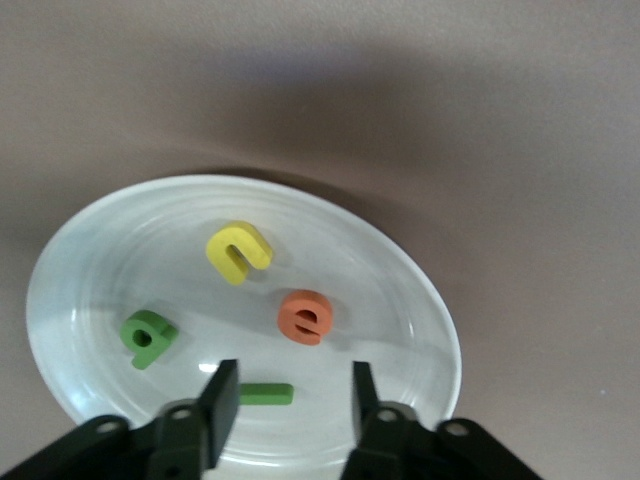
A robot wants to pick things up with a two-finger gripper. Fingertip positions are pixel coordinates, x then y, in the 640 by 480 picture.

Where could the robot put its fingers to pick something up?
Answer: [[201, 271], [281, 223]]

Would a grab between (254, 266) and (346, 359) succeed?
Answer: No

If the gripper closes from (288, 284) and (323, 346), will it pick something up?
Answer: Yes

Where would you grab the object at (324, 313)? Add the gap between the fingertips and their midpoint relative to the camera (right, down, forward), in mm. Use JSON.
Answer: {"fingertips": [[256, 305], [355, 325]], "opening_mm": 47, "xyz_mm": [-8, 35, 183]}

